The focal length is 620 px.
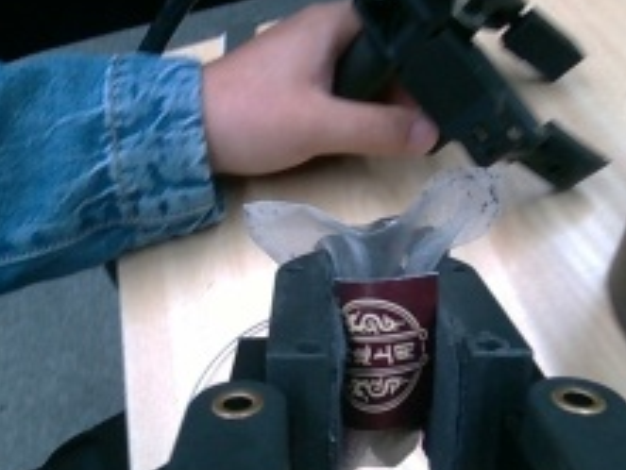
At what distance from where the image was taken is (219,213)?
300mm

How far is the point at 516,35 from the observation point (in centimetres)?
31.3

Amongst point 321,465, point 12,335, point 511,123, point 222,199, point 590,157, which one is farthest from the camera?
point 12,335

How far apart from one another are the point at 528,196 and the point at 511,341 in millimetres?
229

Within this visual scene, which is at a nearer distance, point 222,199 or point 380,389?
point 380,389

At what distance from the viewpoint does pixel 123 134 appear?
0.267 meters

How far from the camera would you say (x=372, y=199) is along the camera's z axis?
30.5cm

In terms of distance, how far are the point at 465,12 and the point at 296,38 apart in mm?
74

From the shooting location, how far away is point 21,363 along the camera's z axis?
1215 mm

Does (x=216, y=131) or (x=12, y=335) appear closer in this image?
(x=216, y=131)

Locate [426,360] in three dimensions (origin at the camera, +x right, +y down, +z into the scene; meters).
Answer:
(0.017, 0.019, 0.091)

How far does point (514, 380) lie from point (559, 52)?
0.287m

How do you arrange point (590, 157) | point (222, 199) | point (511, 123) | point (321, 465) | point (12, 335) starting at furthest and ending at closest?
point (12, 335), point (222, 199), point (590, 157), point (511, 123), point (321, 465)

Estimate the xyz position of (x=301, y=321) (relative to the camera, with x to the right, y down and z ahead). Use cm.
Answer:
(-0.2, 1.2, 8.3)

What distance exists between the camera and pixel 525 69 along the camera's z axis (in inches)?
13.60

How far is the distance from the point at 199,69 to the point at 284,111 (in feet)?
0.152

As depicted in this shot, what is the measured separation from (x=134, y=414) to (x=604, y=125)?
263mm

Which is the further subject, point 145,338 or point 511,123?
point 145,338

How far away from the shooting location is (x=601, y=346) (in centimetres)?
24.0

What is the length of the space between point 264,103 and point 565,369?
0.166 meters

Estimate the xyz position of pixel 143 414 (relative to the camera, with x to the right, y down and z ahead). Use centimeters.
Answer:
(-7.0, 7.5, 25.3)

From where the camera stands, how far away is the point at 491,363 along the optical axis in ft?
0.247

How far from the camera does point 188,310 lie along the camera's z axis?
11.12 inches
